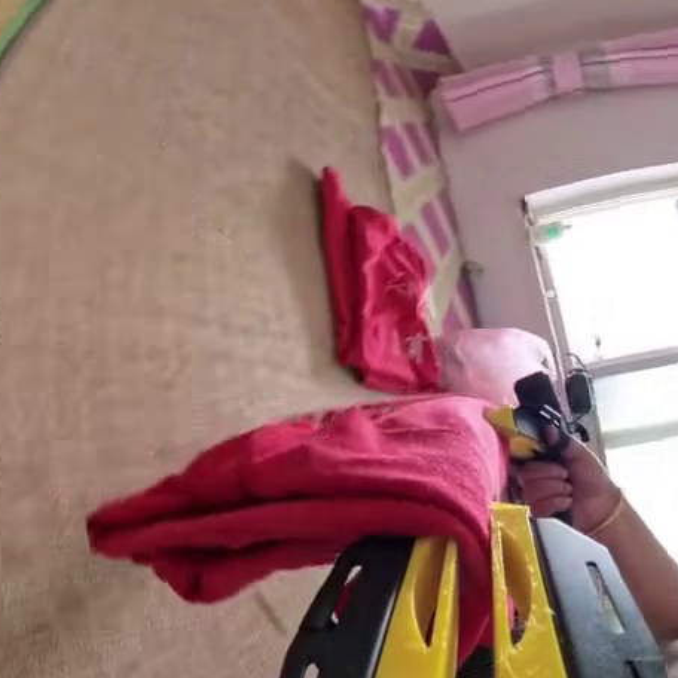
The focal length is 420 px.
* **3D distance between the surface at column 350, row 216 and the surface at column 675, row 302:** 1.22 m
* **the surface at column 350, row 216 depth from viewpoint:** 0.76 m
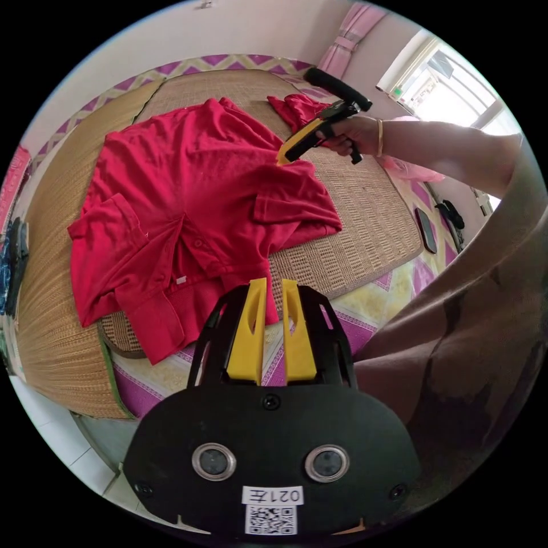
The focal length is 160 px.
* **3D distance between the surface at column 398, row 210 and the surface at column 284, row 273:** 0.43 m
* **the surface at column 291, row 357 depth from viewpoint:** 0.07 m
